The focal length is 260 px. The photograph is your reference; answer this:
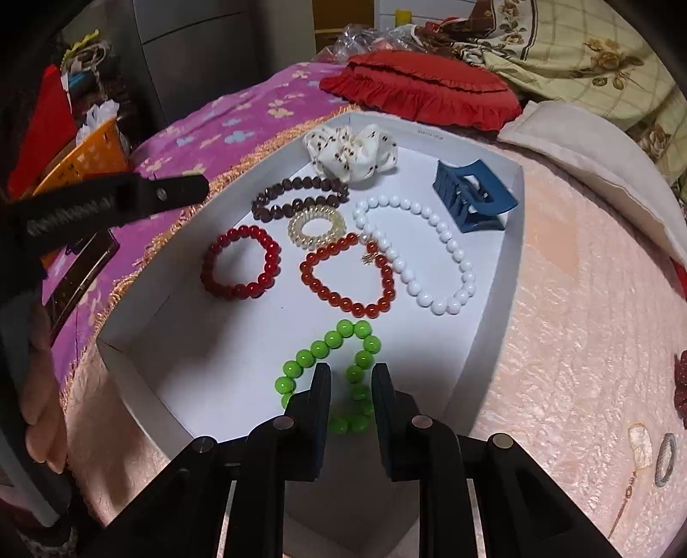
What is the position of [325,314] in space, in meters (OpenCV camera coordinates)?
(-0.012, 0.006, 0.156)

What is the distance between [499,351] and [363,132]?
7.54 inches

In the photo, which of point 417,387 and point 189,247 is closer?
point 417,387

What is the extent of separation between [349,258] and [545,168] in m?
0.325

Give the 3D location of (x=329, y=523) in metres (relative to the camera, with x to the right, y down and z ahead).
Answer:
(-0.008, 0.112, 0.101)

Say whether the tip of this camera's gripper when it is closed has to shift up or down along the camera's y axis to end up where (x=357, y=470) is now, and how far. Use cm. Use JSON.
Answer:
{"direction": "down", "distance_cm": 4.8}

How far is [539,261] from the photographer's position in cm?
17.6

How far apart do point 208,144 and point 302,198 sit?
25.1 cm

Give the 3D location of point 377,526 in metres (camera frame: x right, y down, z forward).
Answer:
(0.016, 0.113, 0.099)

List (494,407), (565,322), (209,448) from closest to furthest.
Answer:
1. (209,448)
2. (494,407)
3. (565,322)

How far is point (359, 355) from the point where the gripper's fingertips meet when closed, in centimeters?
1.7

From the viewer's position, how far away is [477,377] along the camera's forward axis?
0.387 ft

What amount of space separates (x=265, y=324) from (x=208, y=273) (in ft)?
0.207

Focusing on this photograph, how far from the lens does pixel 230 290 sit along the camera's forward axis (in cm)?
16.3

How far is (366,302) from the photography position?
6.20 inches

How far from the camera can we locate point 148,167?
0.996 ft

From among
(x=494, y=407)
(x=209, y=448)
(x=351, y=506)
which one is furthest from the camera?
(x=494, y=407)

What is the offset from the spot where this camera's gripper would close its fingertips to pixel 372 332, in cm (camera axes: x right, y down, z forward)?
(1.4, -2.0, 2.0)

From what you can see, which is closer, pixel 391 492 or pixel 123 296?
pixel 391 492

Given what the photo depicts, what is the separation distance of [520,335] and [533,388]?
0.120 ft

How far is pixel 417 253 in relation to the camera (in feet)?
0.576

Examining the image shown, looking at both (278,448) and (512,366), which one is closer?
(278,448)

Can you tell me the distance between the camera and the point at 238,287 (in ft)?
0.531

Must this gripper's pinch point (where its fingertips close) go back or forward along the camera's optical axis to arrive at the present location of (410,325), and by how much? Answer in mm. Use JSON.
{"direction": "forward", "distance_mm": 22}

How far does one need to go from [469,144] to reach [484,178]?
0.221ft

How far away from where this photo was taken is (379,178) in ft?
0.717

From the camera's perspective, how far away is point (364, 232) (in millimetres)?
183
